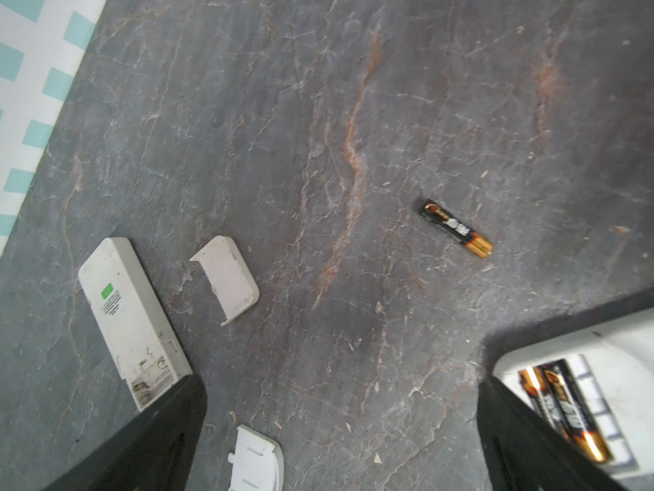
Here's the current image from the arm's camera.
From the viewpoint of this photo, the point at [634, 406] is twelve centimetres away.
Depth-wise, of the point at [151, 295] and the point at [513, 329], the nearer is the point at [513, 329].
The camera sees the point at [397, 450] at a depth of seventeen centimetres.
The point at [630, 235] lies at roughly thirteen centimetres from the camera.
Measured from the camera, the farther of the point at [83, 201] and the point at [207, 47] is the point at [83, 201].
